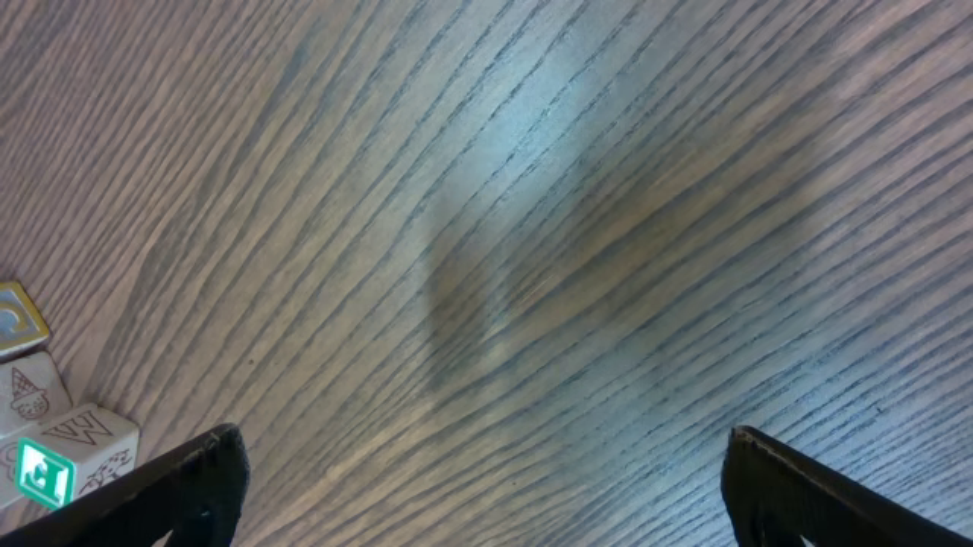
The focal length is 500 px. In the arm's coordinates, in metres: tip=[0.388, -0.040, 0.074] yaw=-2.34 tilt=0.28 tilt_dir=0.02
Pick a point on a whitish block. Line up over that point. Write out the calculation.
Whitish block: at (35, 400)
Where the gripper would land: (531, 316)
Gap right in the picture ≈ -0.228 m
Gap up in the picture ≈ -0.055 m
Picture right, in the arm's axes = (cos(yaw), sin(yaw)) = (cos(-2.34), sin(-2.34)) = (-0.696, -0.718)
Picture up, in the arm's axes = (-sin(yaw), cos(yaw)) = (0.718, -0.696)
Move = gap right · picture right + gap up · picture up = -0.228 · (-0.696, -0.718) + (-0.055) · (0.718, -0.696) = (0.119, 0.202) m
New position = tip + move = (0.388, -0.040) + (0.119, 0.202) = (0.507, 0.162) m
Distance to move = √(0.119² + 0.202²) = 0.234 m
Lined up before the move (within 0.02 m)? 0.234 ≥ 0.02, so no
